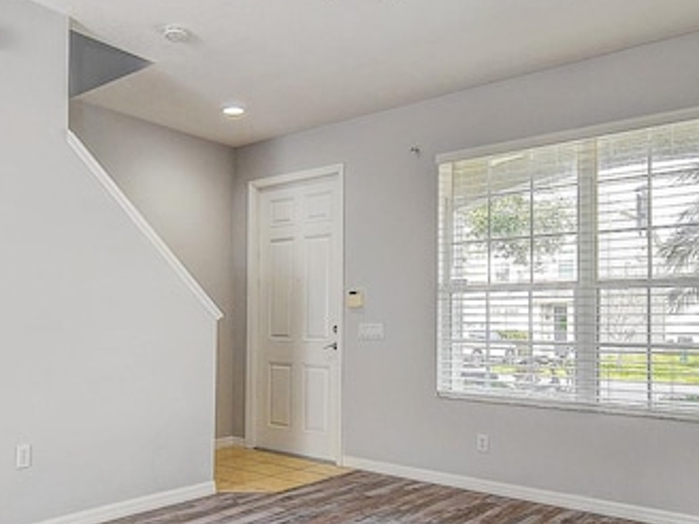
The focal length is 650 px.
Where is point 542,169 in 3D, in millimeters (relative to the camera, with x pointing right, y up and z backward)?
(1192, 574, -4602)

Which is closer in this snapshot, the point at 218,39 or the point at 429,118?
the point at 218,39

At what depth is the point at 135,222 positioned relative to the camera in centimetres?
368

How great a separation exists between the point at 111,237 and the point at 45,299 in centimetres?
55

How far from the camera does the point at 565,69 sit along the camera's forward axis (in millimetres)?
4594

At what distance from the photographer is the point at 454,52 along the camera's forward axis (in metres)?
4.26

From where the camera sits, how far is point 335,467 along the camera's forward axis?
16.8 feet

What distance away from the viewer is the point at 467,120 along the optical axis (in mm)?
4899

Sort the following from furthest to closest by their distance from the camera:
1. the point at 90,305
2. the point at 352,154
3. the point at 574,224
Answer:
the point at 352,154
the point at 574,224
the point at 90,305

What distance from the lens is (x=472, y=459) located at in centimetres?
464

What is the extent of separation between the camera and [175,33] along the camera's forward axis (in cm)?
370

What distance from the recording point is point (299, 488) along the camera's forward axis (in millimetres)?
4388

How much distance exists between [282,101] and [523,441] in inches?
115

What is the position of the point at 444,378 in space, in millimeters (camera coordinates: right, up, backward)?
(648, -844, -4810)

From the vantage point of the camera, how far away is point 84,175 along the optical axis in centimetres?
343

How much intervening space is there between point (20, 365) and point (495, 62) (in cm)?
340

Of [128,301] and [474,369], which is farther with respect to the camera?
[474,369]

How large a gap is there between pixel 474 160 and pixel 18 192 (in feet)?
10.1

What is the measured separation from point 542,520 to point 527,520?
9 cm

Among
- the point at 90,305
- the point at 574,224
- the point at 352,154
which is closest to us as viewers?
the point at 90,305

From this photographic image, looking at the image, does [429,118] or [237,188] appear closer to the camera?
[429,118]

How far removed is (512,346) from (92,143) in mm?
3377

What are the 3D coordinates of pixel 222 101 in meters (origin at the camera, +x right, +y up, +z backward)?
(-0.96, 1.18, -4.85)
